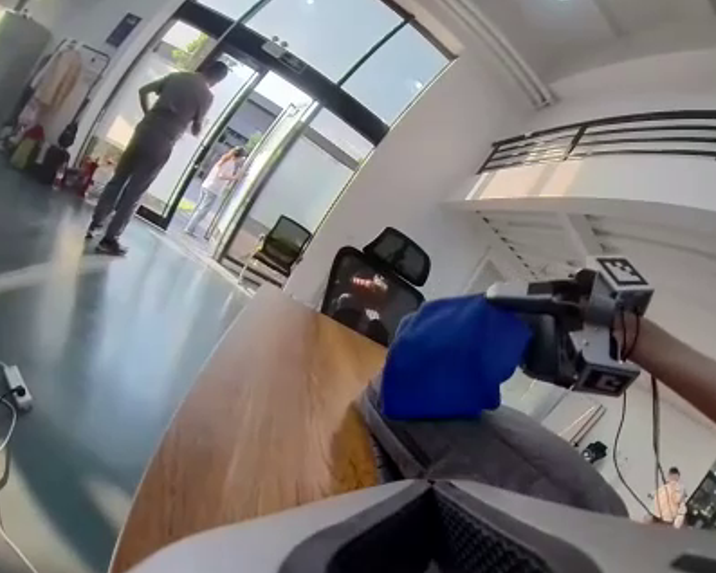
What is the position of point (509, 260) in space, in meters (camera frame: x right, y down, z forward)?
(2.518, -0.532, 4.198)

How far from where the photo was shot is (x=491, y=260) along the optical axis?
4150 mm

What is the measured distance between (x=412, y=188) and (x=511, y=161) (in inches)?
54.55

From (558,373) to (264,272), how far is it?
12.395 ft

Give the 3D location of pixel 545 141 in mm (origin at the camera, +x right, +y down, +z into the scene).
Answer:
(2177, -1945, 2793)

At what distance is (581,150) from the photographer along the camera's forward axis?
85.39 inches

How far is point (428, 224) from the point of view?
152.66 inches

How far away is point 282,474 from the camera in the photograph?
222 millimetres

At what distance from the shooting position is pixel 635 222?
1.624 meters

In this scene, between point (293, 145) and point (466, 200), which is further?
point (293, 145)

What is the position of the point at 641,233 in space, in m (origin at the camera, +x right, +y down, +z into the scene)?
(2.424, -0.633, 1.643)

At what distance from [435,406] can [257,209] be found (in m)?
3.985

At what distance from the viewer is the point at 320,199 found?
12.773 feet

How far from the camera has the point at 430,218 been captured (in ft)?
12.702

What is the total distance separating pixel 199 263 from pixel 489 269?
4177 mm

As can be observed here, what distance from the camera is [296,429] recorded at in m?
0.297

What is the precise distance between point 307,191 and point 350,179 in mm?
609

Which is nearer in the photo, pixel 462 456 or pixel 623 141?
pixel 462 456

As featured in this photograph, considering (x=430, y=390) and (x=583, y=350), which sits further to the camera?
(x=430, y=390)

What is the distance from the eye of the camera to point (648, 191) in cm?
118.0

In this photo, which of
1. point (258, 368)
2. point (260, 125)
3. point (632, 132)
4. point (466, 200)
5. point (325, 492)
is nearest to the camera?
point (325, 492)

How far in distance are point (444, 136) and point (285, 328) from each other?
4.072 meters

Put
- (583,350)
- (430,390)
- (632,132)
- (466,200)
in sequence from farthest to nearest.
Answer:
(466,200) > (632,132) > (430,390) > (583,350)
